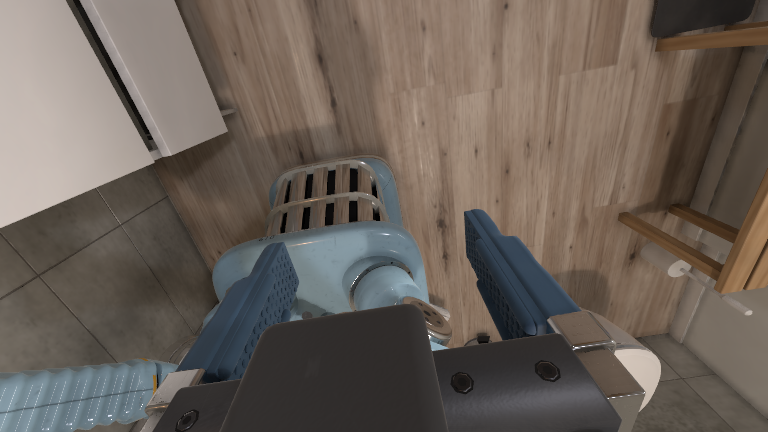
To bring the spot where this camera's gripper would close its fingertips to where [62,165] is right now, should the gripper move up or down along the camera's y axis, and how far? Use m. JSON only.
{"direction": "up", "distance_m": 0.080}

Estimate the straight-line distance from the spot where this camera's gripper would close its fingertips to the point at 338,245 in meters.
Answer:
0.50

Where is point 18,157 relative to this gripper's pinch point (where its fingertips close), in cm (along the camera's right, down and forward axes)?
(-40.0, -8.2, 16.2)

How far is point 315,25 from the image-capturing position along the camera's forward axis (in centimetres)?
89.2

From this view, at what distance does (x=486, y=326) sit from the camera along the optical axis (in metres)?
1.51

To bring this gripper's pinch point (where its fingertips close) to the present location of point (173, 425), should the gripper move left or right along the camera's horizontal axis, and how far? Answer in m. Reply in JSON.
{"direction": "left", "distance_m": 0.043}

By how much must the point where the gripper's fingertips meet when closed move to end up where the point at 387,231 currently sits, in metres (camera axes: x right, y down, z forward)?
(0.011, 0.017, 0.484)

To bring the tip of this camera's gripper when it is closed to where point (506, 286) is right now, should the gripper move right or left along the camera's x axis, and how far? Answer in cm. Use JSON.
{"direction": "right", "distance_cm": 4.5}

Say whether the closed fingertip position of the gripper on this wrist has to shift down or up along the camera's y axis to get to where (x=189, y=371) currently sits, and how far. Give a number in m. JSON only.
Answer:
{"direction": "down", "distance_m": 0.029}

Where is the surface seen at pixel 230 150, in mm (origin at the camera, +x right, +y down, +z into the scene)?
(-561, -239, 1055)

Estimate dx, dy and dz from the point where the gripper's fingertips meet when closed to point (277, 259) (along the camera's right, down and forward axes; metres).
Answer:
(-0.048, 0.004, -0.016)

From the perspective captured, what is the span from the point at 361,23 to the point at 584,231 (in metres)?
1.21

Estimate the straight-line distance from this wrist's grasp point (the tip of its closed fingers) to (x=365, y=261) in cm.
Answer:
49.3

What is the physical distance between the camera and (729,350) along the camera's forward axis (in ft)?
4.23

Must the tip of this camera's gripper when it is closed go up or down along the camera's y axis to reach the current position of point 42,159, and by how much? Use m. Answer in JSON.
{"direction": "up", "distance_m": 0.084}

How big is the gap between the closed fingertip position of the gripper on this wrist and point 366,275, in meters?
0.48

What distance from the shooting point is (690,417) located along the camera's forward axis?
123.5 cm

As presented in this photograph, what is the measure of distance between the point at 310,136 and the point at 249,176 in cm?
28.9

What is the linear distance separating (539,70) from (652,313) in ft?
4.70

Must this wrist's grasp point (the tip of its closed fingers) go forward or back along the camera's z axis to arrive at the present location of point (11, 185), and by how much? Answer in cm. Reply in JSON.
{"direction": "forward", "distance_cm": 15.2}
